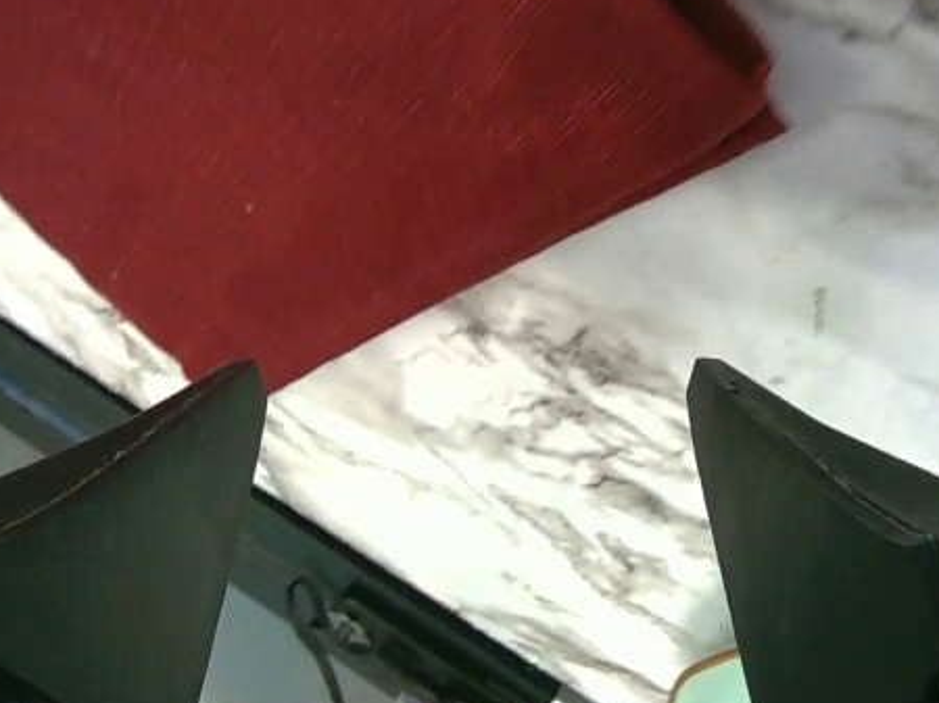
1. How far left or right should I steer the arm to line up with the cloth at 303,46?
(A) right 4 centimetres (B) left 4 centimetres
(B) left 4 centimetres
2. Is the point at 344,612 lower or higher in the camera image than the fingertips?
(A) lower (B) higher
(A) lower
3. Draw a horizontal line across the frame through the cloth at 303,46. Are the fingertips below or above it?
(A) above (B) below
(B) below
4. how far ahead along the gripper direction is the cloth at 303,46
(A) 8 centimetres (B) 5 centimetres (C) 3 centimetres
(A) 8 centimetres
